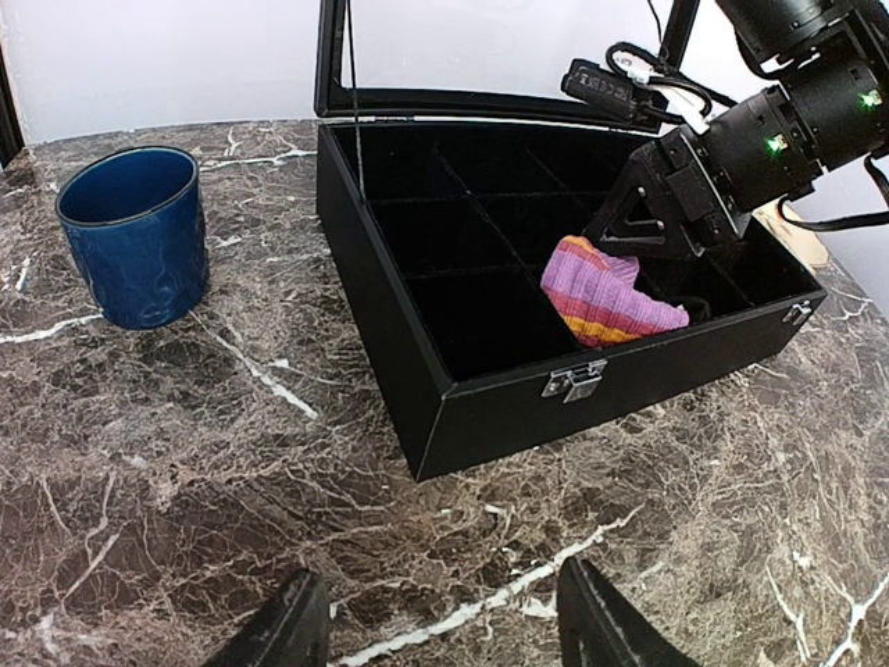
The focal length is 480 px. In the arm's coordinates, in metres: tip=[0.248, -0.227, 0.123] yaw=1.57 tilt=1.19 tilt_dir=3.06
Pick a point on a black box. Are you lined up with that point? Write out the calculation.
Black box: at (486, 378)
Spot straight below the gripper: (390, 644)
Gap right in the picture ≈ 0.025 m
Gap up in the picture ≈ 0.090 m
Picture right, in the arm's axes = (cos(yaw), sin(yaw)) = (cos(1.57), sin(1.57)) = (0.001, 1.000)
Picture up, in the arm's axes = (-sin(yaw), cos(yaw)) = (-1.000, 0.001)
Move = gap right × picture right + gap up × picture up = 0.025 × (0.001, 1.000) + 0.090 × (-1.000, 0.001) = (-0.090, 0.025) m
Target = tip + move = (0.248, -0.227) + (-0.090, 0.025) = (0.158, -0.202) m
Distance to move = √((-0.090)² + 0.025²) = 0.093 m
Lined up (within 0.02 m)? 0.093 ≥ 0.02, so no
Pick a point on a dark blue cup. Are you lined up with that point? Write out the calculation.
Dark blue cup: at (134, 264)
Spot straight below the gripper: (390, 644)
Gap right in the picture ≈ -0.156 m
Gap up in the picture ≈ 0.155 m
Picture right, in the arm's axes = (cos(yaw), sin(yaw)) = (cos(1.57), sin(1.57)) = (0.001, 1.000)
Picture up, in the arm's axes = (-sin(yaw), cos(yaw)) = (-1.000, 0.001)
Move = gap right × picture right + gap up × picture up = -0.156 × (0.001, 1.000) + 0.155 × (-1.000, 0.001) = (-0.155, -0.156) m
Target = tip + move = (0.248, -0.227) + (-0.155, -0.156) = (0.093, -0.383) m
Distance to move = √((-0.155)² + (-0.156)²) = 0.220 m
Lined up (within 0.02 m)? 0.220 ≥ 0.02, so no
